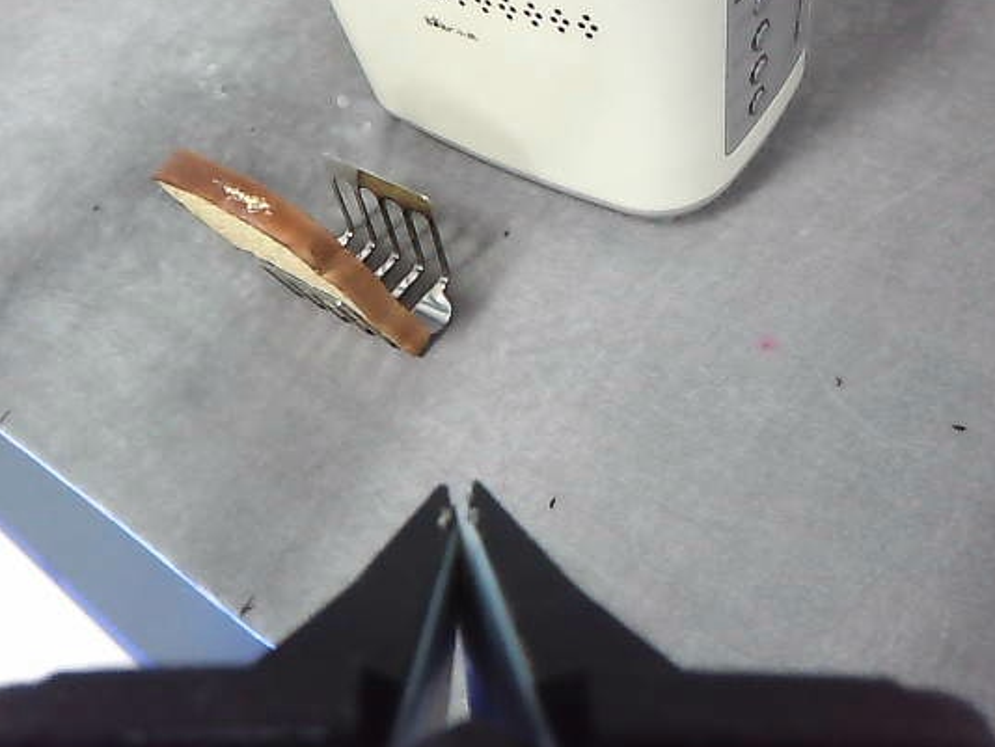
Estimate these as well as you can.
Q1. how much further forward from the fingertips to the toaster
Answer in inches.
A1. 10.8

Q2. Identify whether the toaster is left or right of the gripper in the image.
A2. right

